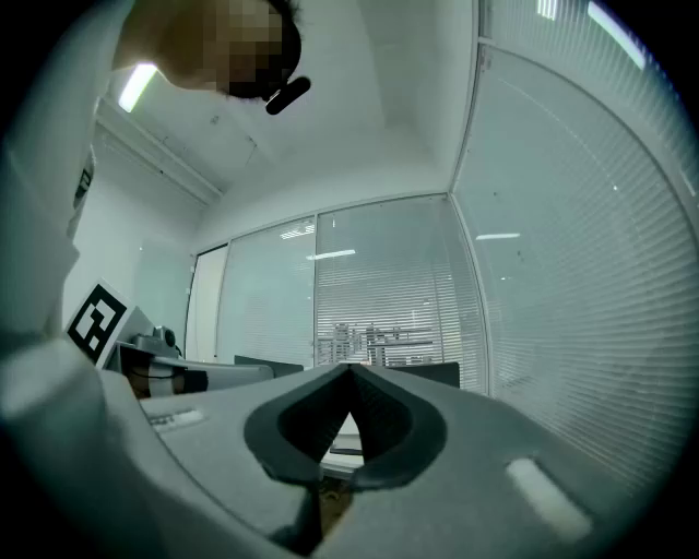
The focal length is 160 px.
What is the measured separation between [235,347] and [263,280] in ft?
2.46

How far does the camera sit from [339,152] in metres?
1.78

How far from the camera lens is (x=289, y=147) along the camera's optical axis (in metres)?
1.94

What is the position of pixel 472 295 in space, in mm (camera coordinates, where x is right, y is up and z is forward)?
(867, -110, 1019)

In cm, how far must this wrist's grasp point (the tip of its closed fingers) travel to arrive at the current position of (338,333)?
115.5

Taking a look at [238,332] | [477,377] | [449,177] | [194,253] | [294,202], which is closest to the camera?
[477,377]

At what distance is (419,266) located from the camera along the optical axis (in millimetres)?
1178

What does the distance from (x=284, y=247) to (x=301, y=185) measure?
81.6 centimetres

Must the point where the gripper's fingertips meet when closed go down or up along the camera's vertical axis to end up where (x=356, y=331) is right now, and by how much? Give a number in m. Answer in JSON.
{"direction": "down", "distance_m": 0.322}

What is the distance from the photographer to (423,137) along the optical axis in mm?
1502

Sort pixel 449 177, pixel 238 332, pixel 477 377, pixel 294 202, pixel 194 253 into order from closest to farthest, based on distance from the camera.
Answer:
pixel 477 377 < pixel 449 177 < pixel 238 332 < pixel 294 202 < pixel 194 253

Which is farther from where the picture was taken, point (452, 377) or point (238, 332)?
point (238, 332)

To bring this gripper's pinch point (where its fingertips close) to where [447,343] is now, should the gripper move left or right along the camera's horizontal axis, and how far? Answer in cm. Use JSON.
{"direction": "right", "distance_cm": 66.2}

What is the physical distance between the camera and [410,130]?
64.24 inches

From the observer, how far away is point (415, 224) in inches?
50.42

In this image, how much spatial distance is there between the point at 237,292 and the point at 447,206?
220.7 cm

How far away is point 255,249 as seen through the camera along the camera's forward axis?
66.21 inches

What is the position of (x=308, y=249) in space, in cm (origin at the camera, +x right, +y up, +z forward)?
(-37.3, 27.6, 147.6)

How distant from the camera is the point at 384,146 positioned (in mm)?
1628

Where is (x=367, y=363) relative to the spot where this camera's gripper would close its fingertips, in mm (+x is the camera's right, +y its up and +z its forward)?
(132, -530, 983)

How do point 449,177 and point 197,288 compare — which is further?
point 197,288

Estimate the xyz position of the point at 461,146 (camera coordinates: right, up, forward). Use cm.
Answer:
(77.9, 92.8, 84.4)

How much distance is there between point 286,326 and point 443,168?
203.2cm

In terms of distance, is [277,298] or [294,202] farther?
[294,202]

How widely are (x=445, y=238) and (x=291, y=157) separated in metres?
2.30

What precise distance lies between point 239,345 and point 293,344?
2.118 feet

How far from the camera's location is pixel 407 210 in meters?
1.34
